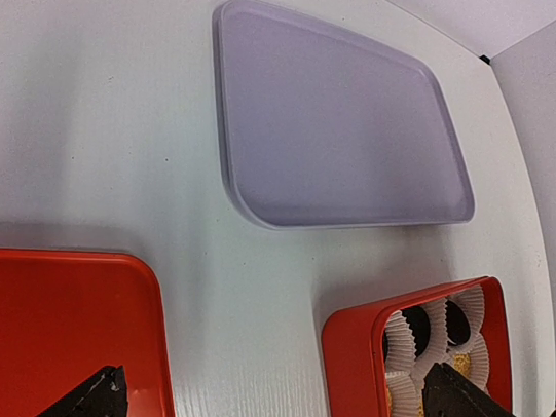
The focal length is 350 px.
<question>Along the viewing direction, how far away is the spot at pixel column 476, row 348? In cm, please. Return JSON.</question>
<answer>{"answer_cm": 30.0}</answer>
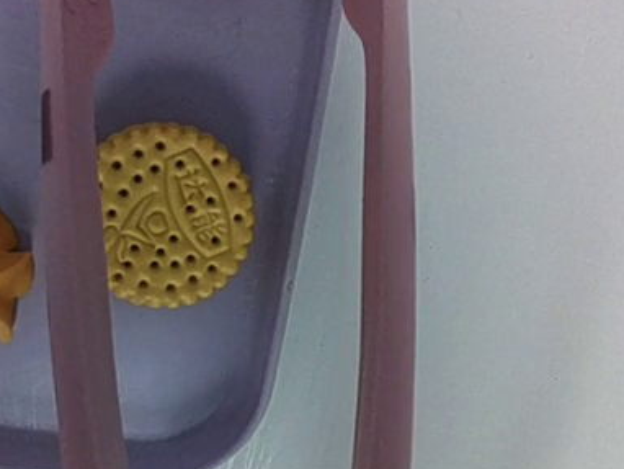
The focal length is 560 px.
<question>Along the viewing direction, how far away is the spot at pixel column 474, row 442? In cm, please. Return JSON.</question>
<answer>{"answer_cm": 20.1}</answer>
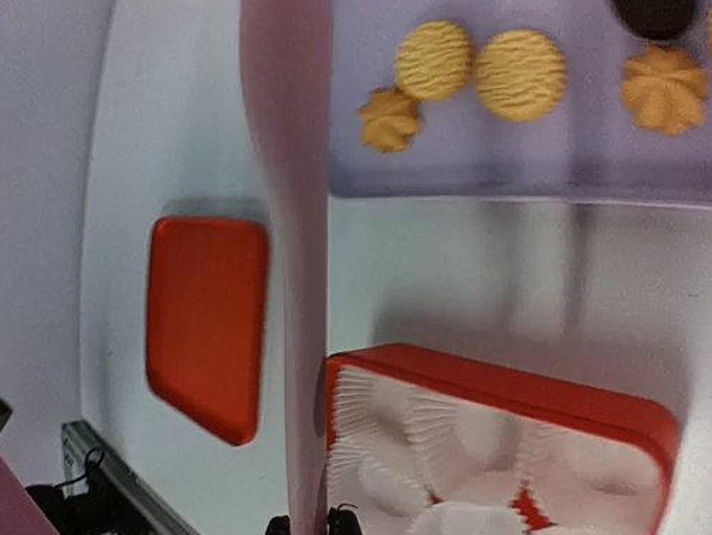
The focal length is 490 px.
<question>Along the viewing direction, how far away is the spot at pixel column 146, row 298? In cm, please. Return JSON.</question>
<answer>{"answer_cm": 48.0}</answer>
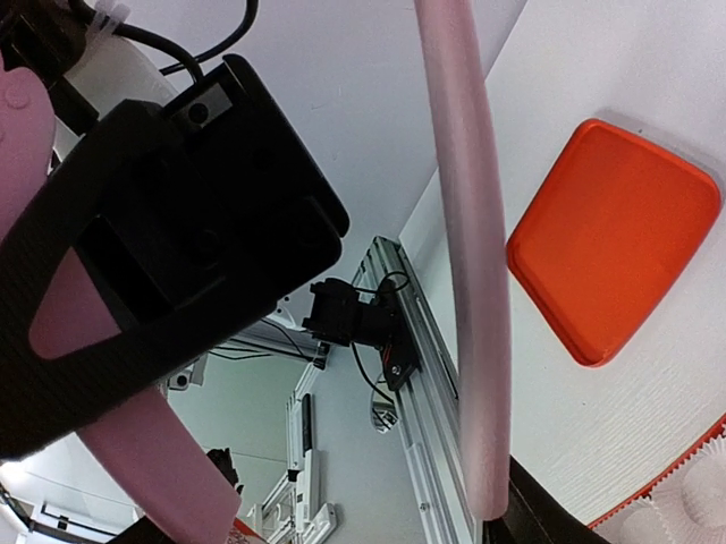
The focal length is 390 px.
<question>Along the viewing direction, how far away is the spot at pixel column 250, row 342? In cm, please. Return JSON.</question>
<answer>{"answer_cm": 80.6}</answer>
